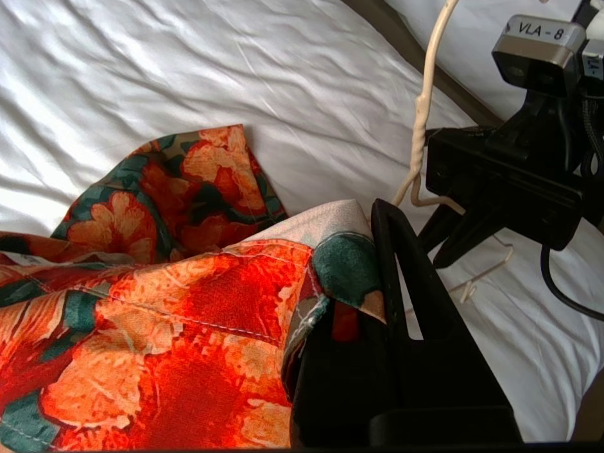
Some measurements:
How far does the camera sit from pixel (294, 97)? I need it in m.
Depth: 0.499 meters.

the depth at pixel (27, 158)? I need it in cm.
I'd estimate 41.1 centimeters.

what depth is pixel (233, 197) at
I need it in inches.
Around 16.7 inches.

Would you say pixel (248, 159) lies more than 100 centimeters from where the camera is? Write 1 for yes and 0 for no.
0

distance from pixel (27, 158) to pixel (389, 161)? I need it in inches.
The distance is about 14.6 inches.

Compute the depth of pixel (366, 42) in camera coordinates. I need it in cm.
Pixel (366, 42) sits about 56.0 centimeters away.

